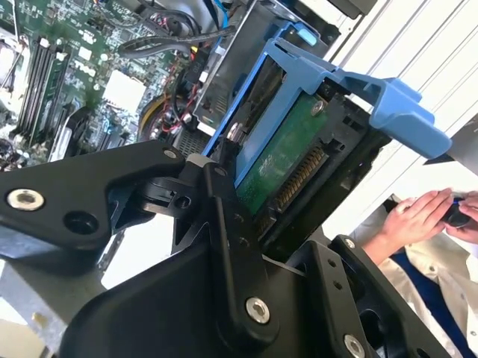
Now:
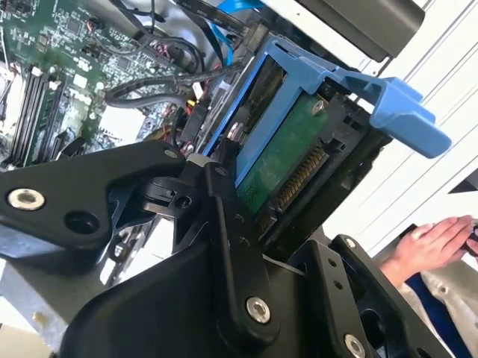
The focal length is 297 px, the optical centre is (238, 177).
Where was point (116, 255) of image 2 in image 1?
hidden
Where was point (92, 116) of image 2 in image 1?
[96, 87]
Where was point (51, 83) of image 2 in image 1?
[58, 54]
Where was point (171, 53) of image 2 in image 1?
[170, 26]
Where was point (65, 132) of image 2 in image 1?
[70, 103]
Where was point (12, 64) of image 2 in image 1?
[21, 36]
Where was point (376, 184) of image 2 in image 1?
hidden
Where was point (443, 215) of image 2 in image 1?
[423, 187]
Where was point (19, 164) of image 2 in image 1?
[26, 134]
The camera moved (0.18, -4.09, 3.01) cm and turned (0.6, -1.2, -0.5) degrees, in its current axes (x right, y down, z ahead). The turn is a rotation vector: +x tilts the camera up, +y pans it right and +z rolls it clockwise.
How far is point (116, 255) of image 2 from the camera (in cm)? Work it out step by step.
Match in image 1: hidden, so can't triangulate
Depth: about 41.9 cm
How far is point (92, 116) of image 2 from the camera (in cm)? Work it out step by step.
Match in image 1: (96, 87)
Lens distortion: small
Corrected for the turn = (96, 87) rotated by (-0.6, 1.2, 0.5) degrees = (105, 90)
Disparity in y = 90 - 116 = -26 px
Pixels from centre = 90 - 177 = -87 px
Depth = (focal length * move down - pixels from centre * move ahead) / disparity = (297 * (-4.09) - (-87) * 3.01) / (-26) = (-1214.73 - (-261.87)) / (-26) = -952.86 / (-26) = 36.6 cm
